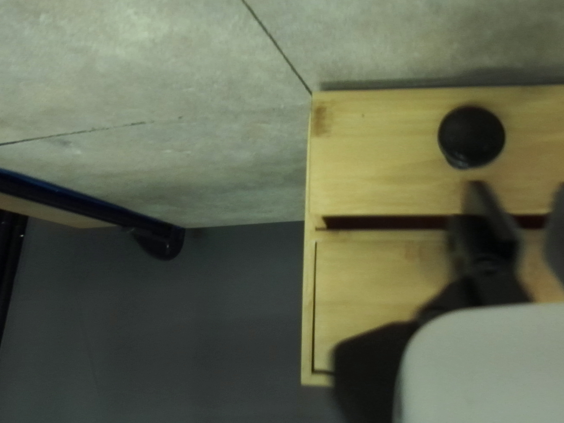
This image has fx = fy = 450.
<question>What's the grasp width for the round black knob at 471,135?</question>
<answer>1.3 inches</answer>
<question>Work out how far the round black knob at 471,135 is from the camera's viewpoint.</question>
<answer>8.8 inches</answer>
